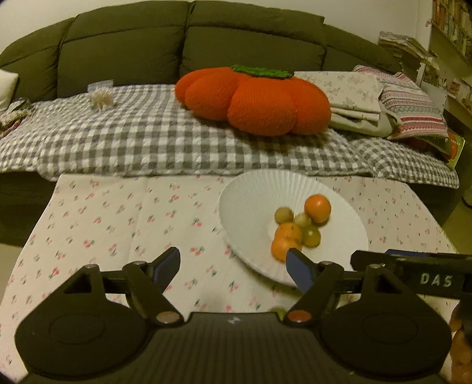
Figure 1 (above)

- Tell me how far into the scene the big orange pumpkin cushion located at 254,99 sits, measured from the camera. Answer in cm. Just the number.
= 37.1
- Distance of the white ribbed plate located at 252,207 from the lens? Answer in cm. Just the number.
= 31.1
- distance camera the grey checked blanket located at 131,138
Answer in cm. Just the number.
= 37.0
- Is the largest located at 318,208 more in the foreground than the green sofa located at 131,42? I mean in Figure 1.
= yes
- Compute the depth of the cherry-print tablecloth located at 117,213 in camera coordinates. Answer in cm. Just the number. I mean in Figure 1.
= 29.9
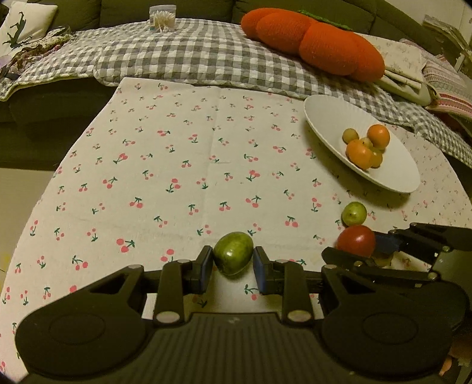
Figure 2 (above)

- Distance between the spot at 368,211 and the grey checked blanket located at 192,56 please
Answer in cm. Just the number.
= 37.9
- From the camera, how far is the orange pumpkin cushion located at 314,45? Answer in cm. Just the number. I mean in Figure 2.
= 33.7
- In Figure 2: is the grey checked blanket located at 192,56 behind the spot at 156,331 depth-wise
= yes
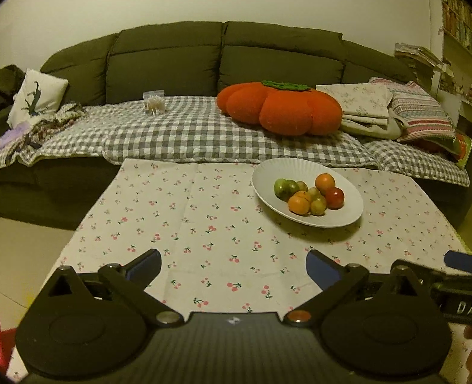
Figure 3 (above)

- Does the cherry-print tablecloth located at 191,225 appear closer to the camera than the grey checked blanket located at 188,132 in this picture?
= yes
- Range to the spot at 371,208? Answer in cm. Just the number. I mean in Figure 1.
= 38.2
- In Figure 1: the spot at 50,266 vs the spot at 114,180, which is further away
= spot at 114,180
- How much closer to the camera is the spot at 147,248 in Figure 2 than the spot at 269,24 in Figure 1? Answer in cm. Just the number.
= 54.4
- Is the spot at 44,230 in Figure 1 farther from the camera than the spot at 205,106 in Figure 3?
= no
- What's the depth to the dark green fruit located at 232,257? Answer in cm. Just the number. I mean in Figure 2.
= 14.2
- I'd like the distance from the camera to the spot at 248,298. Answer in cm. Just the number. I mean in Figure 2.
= 16.0
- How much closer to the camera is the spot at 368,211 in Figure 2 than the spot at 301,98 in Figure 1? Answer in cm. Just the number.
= 16.2
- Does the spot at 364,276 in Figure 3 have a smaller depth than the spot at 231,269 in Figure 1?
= yes
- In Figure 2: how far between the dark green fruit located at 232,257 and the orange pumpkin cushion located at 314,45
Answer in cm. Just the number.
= 40.4
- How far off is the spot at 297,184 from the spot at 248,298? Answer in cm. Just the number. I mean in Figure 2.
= 14.1
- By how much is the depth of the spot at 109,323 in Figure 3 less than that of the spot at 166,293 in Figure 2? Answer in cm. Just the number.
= 2.6
